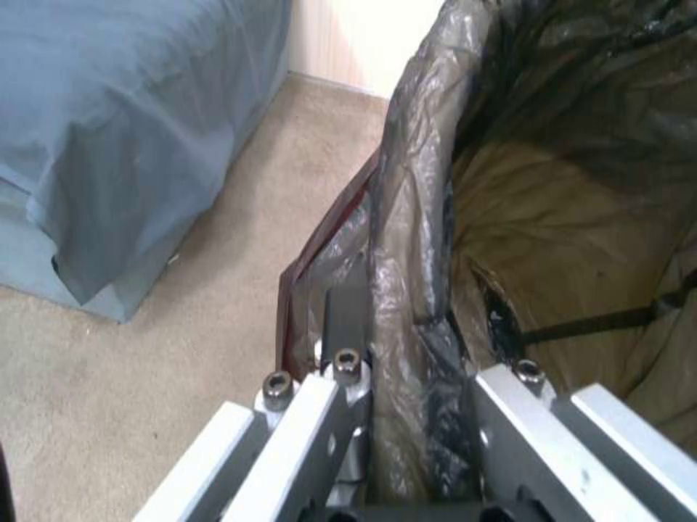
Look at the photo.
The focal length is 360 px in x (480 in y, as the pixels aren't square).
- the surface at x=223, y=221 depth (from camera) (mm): 685
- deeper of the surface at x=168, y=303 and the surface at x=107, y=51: surface at x=168, y=303
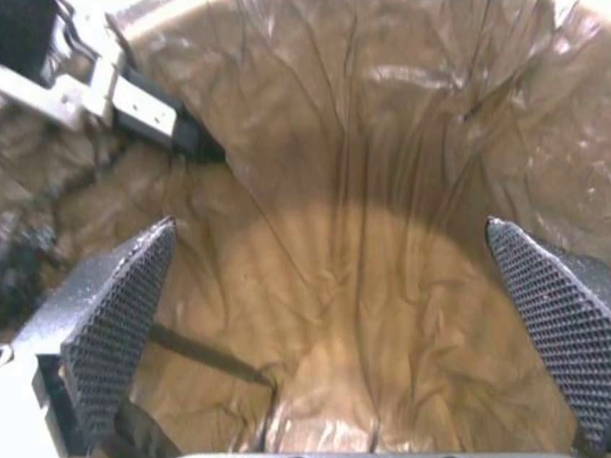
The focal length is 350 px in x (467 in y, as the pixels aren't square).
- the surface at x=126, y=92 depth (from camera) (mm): 146
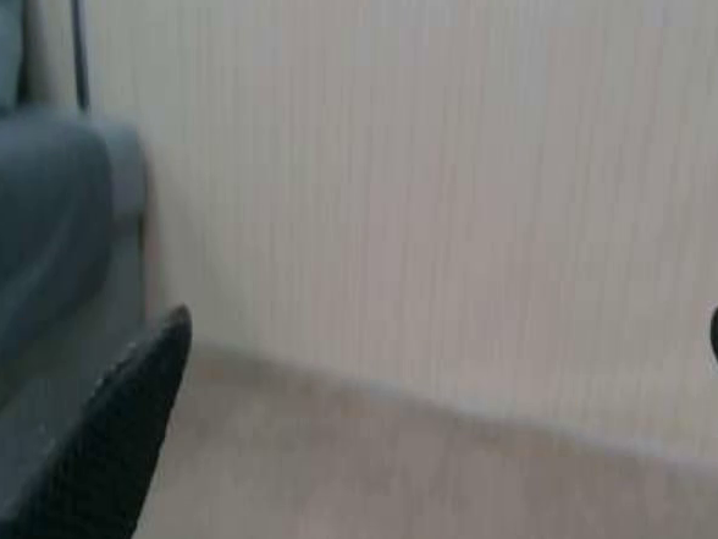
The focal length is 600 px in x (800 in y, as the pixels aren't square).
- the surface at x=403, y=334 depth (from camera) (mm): 955
